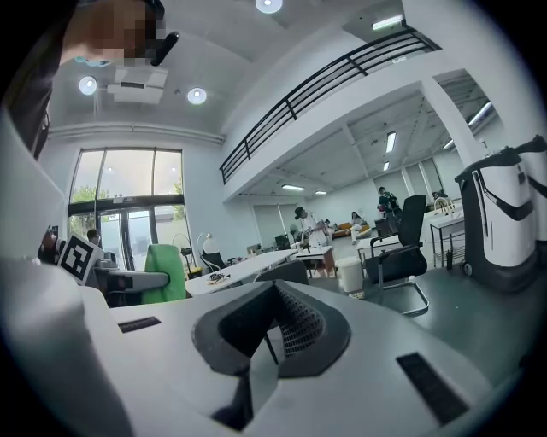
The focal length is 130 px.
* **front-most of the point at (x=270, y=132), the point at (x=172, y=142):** The point at (x=270, y=132).
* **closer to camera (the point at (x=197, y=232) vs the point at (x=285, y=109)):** The point at (x=285, y=109).
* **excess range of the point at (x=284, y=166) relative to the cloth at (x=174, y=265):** 3.1 meters.
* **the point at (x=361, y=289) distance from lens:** 1.4 meters.
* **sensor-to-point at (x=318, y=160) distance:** 3.4 meters.
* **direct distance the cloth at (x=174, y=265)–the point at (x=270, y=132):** 3.2 meters.
